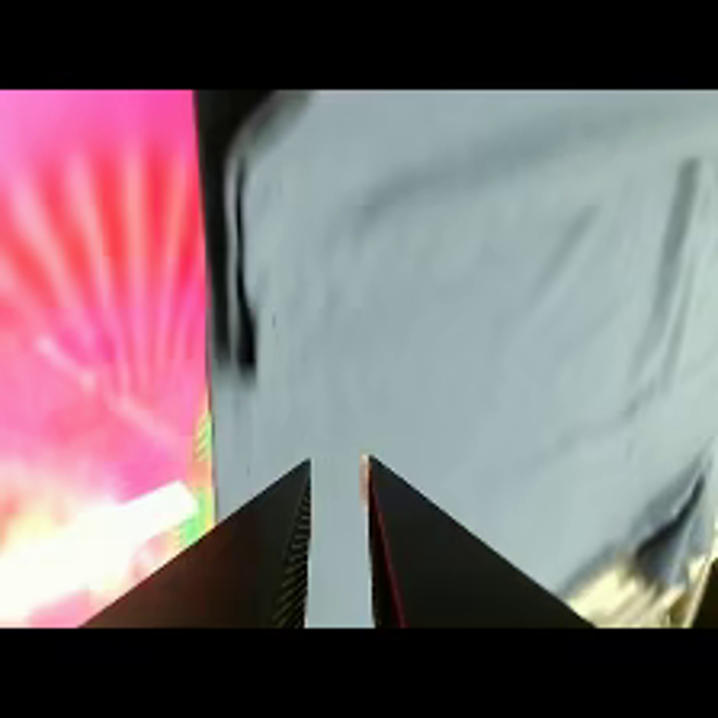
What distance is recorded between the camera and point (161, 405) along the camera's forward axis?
250 mm

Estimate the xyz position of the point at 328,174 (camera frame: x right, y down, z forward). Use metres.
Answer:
(-0.002, -0.066, 0.258)

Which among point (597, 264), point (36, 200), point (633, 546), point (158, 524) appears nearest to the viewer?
point (36, 200)

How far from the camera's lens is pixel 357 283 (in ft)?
0.950

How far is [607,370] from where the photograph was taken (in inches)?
18.78

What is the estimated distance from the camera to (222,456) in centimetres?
27.8

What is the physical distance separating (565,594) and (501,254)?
1.127 feet

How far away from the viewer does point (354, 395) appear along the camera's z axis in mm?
316

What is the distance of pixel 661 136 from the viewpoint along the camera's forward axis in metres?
0.404

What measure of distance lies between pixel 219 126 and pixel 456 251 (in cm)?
13.4

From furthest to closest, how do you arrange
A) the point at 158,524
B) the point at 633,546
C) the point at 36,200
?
the point at 633,546, the point at 158,524, the point at 36,200

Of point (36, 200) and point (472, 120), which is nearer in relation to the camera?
point (36, 200)

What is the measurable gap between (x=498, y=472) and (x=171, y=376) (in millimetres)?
240

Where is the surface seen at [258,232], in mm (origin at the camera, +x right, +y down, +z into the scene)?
(-25, -45, 247)

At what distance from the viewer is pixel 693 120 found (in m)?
0.421

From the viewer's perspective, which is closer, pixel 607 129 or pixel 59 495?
pixel 59 495

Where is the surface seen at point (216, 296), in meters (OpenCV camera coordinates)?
(-0.038, -0.024, 0.247)

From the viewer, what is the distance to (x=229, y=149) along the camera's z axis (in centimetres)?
22.7

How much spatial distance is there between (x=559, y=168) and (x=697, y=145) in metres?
0.138

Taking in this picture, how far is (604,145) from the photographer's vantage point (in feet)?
1.213

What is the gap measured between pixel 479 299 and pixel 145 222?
0.583ft

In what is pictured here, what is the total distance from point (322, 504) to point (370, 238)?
11.8cm

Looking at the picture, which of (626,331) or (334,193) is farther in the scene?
(626,331)
